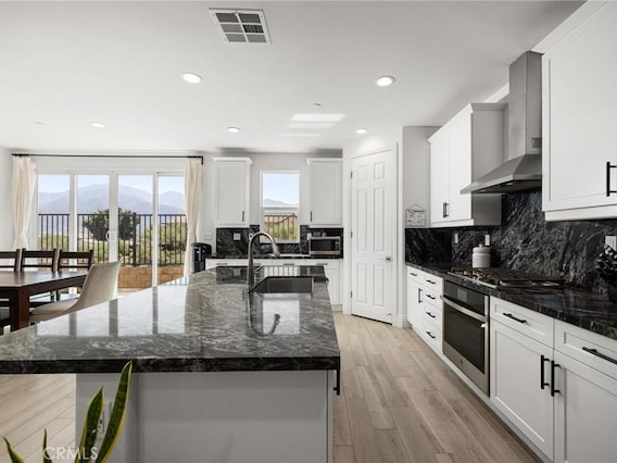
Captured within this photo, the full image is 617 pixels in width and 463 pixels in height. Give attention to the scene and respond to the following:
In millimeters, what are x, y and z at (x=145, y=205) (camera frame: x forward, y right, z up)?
(6097, -2870, 449)

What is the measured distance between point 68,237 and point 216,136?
11.1 ft

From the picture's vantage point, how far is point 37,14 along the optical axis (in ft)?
7.35

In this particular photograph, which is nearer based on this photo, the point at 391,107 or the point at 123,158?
the point at 391,107

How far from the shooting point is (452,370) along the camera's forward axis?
9.53ft

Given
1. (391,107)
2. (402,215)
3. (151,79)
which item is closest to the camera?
(151,79)

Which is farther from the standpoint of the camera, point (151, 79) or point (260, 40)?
point (151, 79)

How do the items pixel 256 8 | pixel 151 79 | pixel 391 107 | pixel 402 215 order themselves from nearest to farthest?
pixel 256 8, pixel 151 79, pixel 391 107, pixel 402 215

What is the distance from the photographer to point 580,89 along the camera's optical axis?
177cm

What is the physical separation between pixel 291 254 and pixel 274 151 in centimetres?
180

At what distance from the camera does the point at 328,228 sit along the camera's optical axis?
5701 mm

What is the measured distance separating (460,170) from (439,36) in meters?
1.35

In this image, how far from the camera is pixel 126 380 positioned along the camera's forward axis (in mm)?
728

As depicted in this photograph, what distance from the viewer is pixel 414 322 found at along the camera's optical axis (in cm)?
399

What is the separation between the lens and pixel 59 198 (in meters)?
6.14

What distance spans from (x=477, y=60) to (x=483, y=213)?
1.33 meters

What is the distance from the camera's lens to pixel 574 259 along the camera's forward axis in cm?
224

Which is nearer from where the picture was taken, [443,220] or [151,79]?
[151,79]

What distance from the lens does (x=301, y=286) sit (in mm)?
2419

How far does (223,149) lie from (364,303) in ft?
11.3

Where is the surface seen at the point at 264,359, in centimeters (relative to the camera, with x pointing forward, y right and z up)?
(83, -11, -31)

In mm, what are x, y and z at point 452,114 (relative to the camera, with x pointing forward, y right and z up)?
(3933, 1712, 1385)

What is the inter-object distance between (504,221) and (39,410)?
4.02 m
